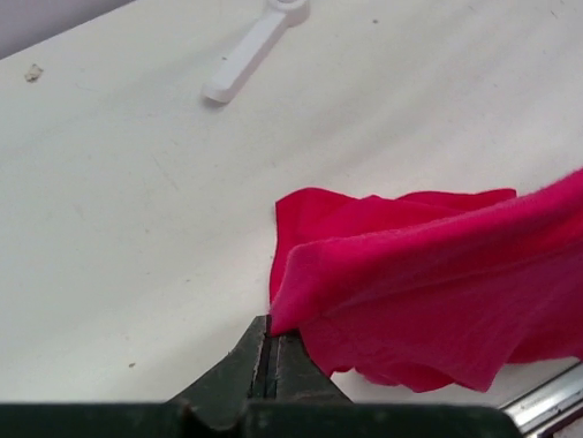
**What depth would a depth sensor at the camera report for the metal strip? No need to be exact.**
43cm

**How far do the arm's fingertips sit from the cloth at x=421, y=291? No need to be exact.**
5cm

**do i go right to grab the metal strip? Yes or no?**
yes

